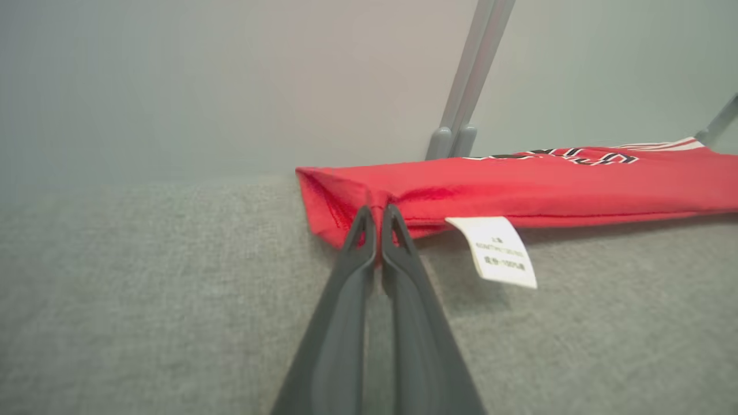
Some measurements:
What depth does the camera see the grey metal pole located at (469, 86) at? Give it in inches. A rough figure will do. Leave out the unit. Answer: 20
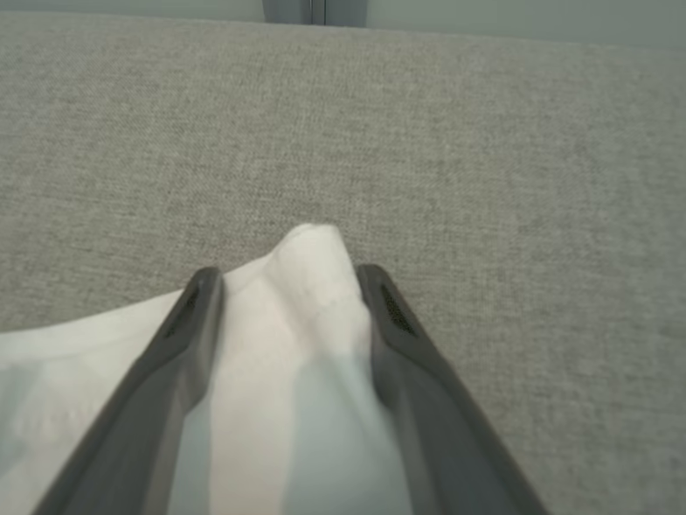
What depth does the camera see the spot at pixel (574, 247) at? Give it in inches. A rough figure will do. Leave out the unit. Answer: 5
